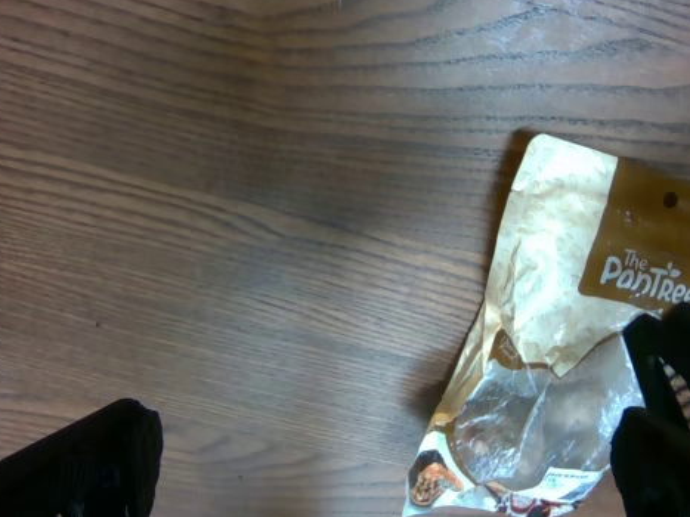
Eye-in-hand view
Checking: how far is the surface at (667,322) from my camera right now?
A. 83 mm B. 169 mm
B
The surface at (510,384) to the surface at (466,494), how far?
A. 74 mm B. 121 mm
A
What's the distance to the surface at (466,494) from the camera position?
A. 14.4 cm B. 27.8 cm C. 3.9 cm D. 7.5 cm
B
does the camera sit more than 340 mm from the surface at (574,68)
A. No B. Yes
A
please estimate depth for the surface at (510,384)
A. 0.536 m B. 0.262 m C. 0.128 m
B
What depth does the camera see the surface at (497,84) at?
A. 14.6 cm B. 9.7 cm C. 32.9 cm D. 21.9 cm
D
